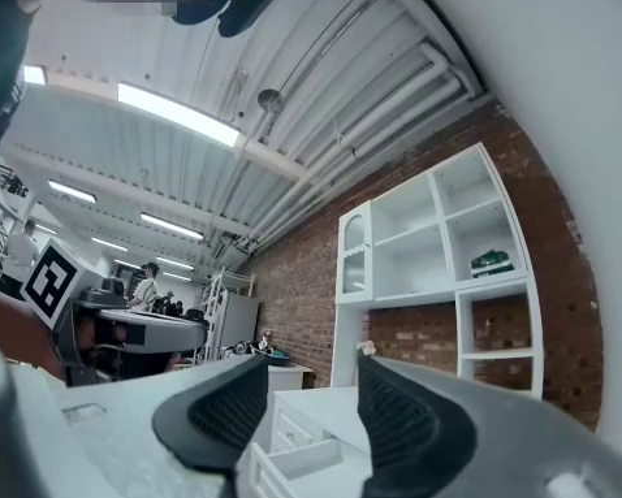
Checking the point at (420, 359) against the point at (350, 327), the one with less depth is the point at (420, 359).
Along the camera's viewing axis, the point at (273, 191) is 2.90 m out.
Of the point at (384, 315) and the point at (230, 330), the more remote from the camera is the point at (230, 330).
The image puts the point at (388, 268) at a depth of 1.15 m.
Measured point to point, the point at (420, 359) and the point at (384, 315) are 0.38 m apart.
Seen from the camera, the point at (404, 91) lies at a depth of 1.08 m.
